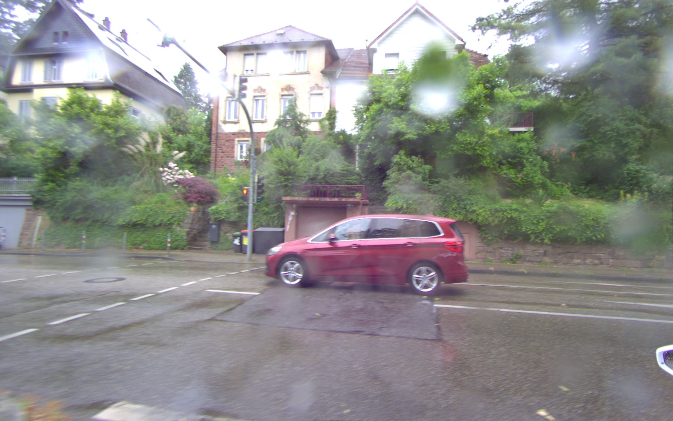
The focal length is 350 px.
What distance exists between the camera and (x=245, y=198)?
1418 cm

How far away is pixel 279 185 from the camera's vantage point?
16.3 m

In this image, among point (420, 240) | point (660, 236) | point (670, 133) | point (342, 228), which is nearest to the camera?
point (420, 240)

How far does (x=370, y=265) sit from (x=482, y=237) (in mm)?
8721

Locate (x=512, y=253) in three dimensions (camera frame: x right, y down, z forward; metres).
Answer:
(6.99, 1.54, 13.86)

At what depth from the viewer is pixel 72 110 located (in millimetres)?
18072

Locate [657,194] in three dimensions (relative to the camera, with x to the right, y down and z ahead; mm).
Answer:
(13344, -750, 14464)

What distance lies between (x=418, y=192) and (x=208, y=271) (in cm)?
1041

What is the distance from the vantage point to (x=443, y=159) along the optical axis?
56.0ft

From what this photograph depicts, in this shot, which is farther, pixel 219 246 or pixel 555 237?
pixel 219 246

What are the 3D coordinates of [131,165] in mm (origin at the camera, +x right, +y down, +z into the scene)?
(-13140, -2909, 21894)

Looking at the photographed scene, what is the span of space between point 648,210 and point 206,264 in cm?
1862

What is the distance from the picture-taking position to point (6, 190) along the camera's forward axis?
71.7 feet

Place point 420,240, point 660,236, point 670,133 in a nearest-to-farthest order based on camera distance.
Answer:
1. point 420,240
2. point 660,236
3. point 670,133

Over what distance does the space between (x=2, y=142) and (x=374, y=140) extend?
75.3ft

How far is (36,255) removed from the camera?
18000mm

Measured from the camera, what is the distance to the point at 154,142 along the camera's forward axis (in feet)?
69.6

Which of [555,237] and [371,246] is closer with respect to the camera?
[371,246]

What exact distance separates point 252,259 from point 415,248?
28.0 ft

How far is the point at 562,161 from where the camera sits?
17993mm

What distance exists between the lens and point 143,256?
47.2 ft

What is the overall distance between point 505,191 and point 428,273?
13526 mm

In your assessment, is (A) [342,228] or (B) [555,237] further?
(B) [555,237]
